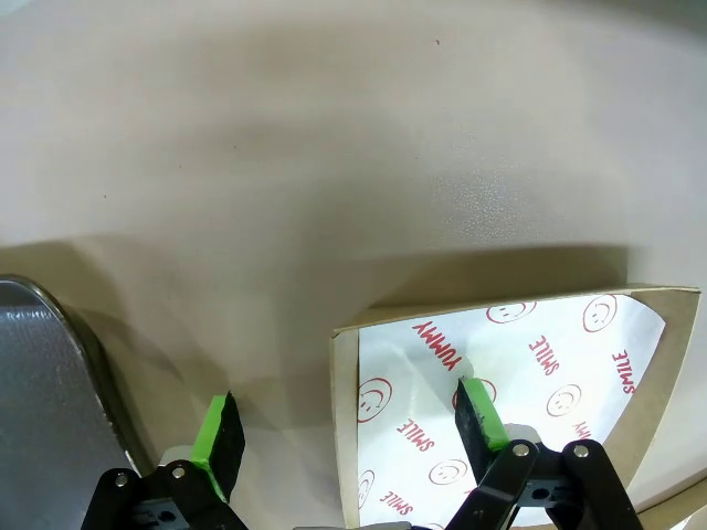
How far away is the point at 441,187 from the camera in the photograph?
0.399 ft

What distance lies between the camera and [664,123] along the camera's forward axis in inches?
4.53

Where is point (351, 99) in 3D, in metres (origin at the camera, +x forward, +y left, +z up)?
(0.112, 0.000, 0.051)

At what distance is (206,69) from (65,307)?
0.105 m

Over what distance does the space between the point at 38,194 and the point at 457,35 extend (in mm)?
158

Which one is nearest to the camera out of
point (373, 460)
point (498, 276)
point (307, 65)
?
point (307, 65)

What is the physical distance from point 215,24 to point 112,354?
0.414 ft

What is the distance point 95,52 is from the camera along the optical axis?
10.2cm

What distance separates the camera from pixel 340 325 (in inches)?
5.31

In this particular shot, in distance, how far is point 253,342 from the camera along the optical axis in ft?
0.447

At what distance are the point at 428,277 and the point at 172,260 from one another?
0.086 m

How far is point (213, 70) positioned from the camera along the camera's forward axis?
0.107 m

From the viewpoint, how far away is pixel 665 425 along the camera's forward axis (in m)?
0.166

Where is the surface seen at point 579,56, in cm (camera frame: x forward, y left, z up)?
(10.8, -7.8, 7.4)

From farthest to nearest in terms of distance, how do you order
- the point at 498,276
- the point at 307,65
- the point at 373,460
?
the point at 373,460, the point at 498,276, the point at 307,65

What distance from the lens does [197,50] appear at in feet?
0.344

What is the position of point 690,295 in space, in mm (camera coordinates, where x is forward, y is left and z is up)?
(108, -123, -9)

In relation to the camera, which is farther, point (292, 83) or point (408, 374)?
point (408, 374)

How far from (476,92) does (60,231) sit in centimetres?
15.3

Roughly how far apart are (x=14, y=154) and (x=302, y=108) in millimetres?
115

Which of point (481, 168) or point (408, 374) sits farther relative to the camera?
point (408, 374)

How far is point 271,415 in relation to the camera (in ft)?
0.480

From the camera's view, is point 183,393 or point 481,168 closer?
point 481,168
